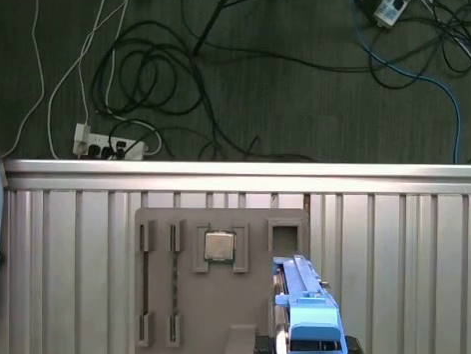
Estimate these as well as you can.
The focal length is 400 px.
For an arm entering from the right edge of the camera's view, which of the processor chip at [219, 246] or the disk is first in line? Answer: the disk
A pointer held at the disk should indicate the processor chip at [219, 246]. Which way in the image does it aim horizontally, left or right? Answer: left
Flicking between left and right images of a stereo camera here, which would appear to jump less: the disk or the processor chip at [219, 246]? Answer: the processor chip
